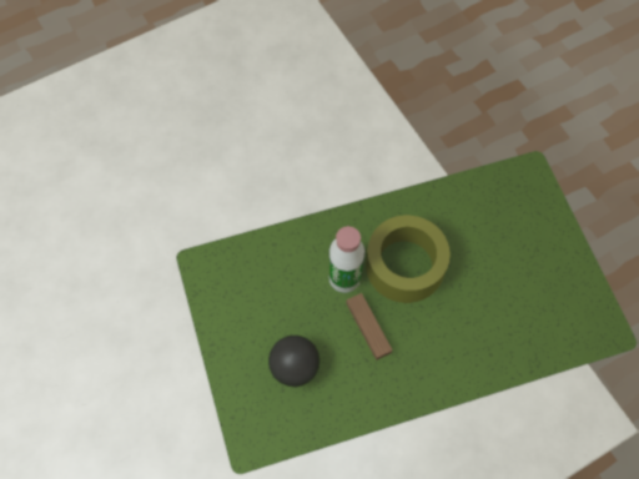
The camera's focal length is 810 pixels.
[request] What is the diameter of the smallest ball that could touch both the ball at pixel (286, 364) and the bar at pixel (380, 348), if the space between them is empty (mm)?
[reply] 70 mm
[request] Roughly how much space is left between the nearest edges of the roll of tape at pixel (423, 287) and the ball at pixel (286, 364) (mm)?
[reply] 123 mm
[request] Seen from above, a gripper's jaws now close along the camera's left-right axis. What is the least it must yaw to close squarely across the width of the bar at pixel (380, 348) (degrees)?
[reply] 26 deg
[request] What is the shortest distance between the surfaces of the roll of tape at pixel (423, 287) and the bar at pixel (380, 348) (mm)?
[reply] 23 mm
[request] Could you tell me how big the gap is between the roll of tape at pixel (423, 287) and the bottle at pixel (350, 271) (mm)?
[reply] 9 mm
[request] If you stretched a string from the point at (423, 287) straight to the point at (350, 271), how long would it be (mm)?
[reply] 102 mm
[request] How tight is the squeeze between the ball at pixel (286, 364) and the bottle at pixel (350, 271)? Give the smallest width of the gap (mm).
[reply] 91 mm
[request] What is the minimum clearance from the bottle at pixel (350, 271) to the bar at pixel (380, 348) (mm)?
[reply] 13 mm
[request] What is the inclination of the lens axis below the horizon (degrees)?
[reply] 65 deg
